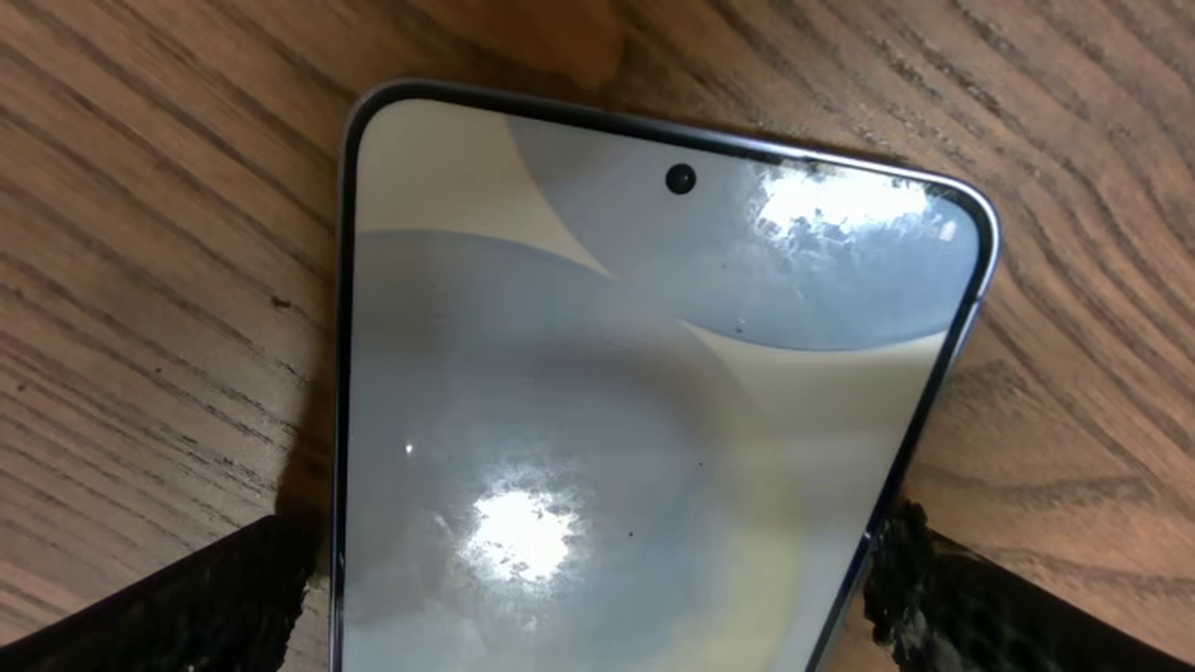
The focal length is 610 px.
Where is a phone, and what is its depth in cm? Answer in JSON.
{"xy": [658, 305], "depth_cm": 8.1}
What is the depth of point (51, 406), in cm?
8.8
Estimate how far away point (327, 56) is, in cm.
7.1
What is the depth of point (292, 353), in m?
0.09
